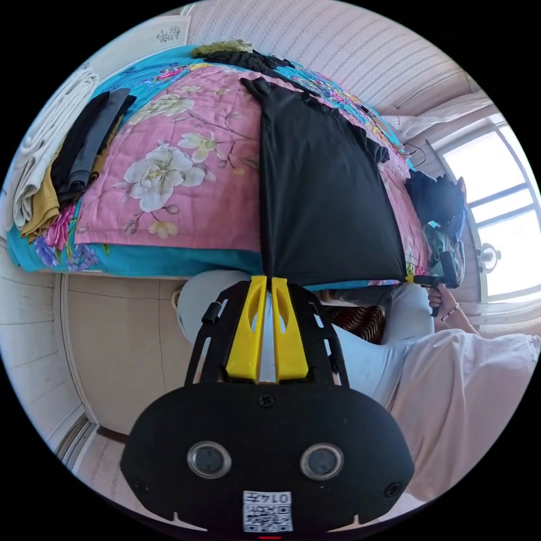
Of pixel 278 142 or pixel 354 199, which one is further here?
pixel 354 199

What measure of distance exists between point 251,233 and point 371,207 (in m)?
0.384

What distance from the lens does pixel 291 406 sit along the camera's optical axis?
0.043 metres

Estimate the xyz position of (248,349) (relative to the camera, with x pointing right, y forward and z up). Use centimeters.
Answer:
(-1.2, 6.8, -3.5)

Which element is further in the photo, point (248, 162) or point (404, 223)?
point (404, 223)

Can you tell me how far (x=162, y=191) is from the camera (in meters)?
0.191

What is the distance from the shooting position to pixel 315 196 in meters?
0.314

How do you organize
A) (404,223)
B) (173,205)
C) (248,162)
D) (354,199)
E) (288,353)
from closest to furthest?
(288,353)
(173,205)
(248,162)
(354,199)
(404,223)

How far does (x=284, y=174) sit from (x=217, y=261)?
0.217 m

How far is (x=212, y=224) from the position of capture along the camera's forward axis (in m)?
0.234

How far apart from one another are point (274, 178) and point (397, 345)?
49.5 centimetres

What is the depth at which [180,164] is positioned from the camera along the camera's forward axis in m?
0.200

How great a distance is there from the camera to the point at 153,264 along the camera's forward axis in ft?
0.762

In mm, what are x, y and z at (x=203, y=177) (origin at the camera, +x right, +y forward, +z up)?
(-117, 219, 162)

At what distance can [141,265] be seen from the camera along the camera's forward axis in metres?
0.223

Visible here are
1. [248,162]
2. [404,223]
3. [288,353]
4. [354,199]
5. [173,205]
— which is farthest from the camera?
[404,223]

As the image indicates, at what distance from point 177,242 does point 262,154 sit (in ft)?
0.739

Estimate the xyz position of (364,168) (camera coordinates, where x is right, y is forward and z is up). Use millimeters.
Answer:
(311, 421, 365)

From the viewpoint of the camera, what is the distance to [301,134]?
31.9 cm

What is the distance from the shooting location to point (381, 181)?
46.1 cm

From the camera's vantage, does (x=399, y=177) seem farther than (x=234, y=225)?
Yes

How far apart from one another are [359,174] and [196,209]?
18.98 inches

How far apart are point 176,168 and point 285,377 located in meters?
0.310
